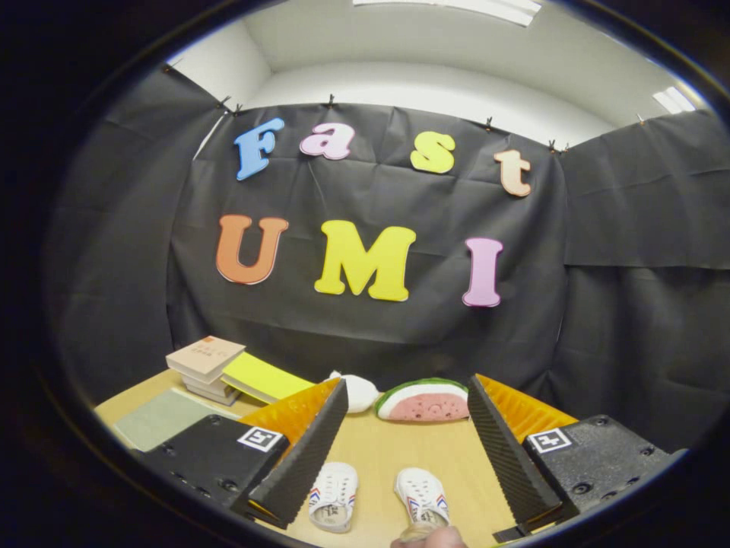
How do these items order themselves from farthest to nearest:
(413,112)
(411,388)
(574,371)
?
(413,112)
(574,371)
(411,388)

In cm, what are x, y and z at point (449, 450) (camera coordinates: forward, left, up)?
(40.9, -17.3, -48.9)

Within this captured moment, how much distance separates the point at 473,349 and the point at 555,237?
28.79 inches

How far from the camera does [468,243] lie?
91.6 cm

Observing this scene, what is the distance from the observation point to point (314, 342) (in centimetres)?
88.4

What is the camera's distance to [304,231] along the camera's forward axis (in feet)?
3.055

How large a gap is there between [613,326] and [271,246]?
4.614 ft

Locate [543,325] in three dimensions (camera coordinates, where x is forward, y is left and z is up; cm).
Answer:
(87.3, -79.6, -27.1)

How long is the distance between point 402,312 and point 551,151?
1287 mm

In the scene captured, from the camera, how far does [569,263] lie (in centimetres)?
84.6

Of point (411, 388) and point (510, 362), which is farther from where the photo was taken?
point (510, 362)

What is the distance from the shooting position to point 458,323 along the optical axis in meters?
0.892

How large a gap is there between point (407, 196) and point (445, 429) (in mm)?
943

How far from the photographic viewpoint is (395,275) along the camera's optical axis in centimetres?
91.3

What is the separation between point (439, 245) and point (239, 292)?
836 millimetres

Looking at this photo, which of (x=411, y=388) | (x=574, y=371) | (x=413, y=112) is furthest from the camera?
(x=413, y=112)

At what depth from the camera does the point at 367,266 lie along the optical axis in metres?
0.916

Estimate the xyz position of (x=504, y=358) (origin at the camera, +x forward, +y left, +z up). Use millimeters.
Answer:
(878, -589, -425)

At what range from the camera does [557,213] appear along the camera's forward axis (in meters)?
0.894

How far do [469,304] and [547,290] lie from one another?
0.406 m

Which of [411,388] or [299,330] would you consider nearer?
[411,388]

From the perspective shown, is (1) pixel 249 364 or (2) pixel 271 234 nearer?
(1) pixel 249 364

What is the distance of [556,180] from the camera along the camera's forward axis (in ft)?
2.939
